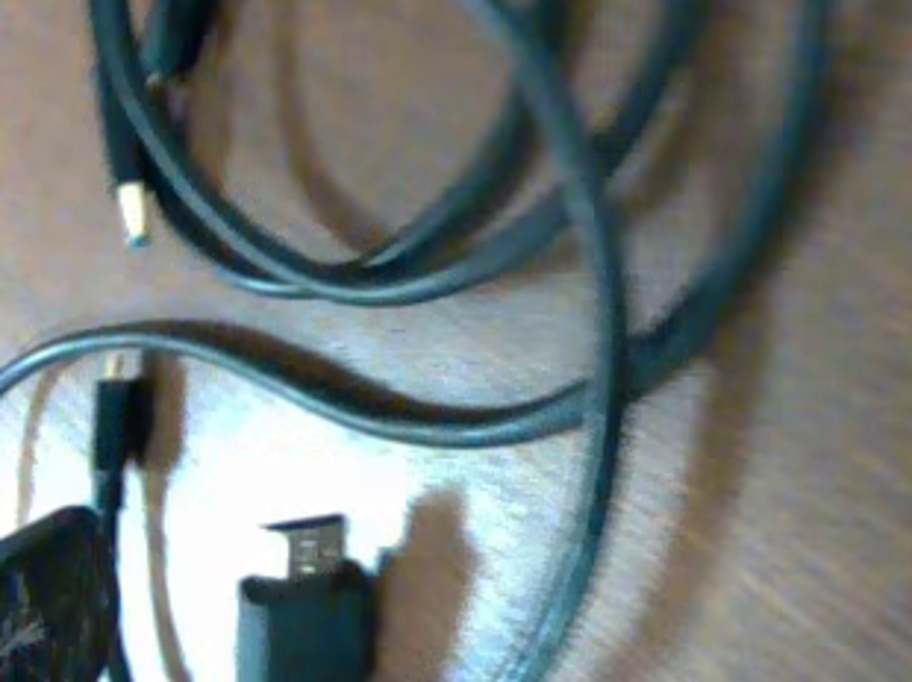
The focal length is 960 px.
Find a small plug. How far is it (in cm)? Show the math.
Pixel: (310, 612)
Edge pixels: (239, 639), (375, 639)
Size in the image = 375 - 239 = 136 px
Physical size ~ 2.2 cm
Depth = focal length * physical size / size in the image = 960 * 2.2 / 136 = 15.5 cm
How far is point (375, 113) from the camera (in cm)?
17.8
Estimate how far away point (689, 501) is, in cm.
12.9
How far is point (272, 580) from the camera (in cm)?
15.8
